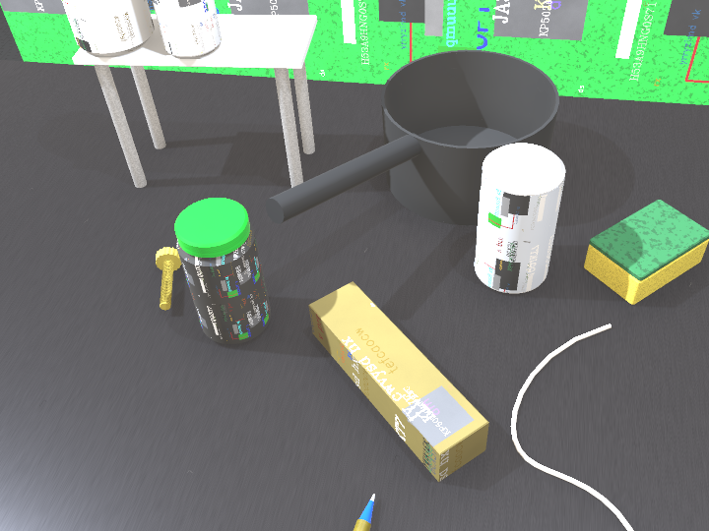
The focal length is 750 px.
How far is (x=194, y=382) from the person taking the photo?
62.4 centimetres

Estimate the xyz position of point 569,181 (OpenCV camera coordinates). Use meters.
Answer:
(0.221, -0.087, 0.776)

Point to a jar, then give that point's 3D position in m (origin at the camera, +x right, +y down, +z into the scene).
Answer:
(223, 269), at (-0.101, 0.003, 0.579)

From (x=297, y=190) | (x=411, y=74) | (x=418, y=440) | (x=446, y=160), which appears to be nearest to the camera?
(x=418, y=440)

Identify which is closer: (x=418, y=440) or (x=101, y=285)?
(x=418, y=440)

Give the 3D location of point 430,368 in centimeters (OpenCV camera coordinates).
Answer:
(5.8, 7.8, 57.2)

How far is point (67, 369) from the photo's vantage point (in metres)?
0.641

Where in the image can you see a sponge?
[646, 251]

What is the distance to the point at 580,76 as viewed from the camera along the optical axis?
3.199 feet

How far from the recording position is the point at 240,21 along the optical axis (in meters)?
0.729

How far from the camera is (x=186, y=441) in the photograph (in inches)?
23.02

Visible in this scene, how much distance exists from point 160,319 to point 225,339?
0.076m

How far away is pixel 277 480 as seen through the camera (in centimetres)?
55.7

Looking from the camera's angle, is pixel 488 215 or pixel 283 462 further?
pixel 488 215

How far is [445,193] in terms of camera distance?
2.342ft

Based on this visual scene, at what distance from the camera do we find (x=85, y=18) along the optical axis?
66.5 cm

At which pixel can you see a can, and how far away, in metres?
(517, 216), 0.603 metres

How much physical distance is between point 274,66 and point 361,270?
20.2 centimetres

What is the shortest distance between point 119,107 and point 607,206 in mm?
490

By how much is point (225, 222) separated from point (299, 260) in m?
0.149
